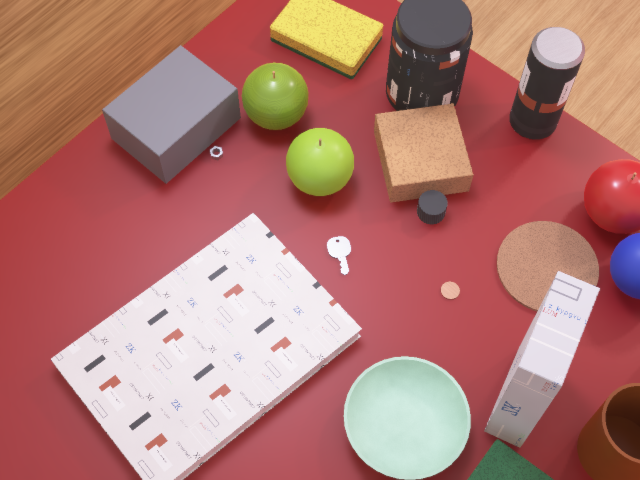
Q1. How far away from the viewer does the sponge at pixel <327, 34> sit?
A1. 111.7 cm, roughly.

Q2. Along the viewing direction, how far away is the can at pixel <546, 82>?
A2. Roughly 98.9 cm from the viewpoint.

Q3. For this image, determine the depth of the bowl at pixel <407, 418>.
A3. Maybe 93.3 cm.

Q4. Depth to the box at pixel <422, 152>, please.
A4. Approximately 103.3 cm.

Q5. distance camera the surface at <433, 211>
A5. About 101.7 cm from the camera.

Q6. Where along the depth axis is the surface at <305, 280>, counting from the camera?
A6. I'd say 98.0 cm.

Q7. Work out how far the surface at <453, 150> is from the camera's viewpoint.
A7. 103.5 cm, roughly.

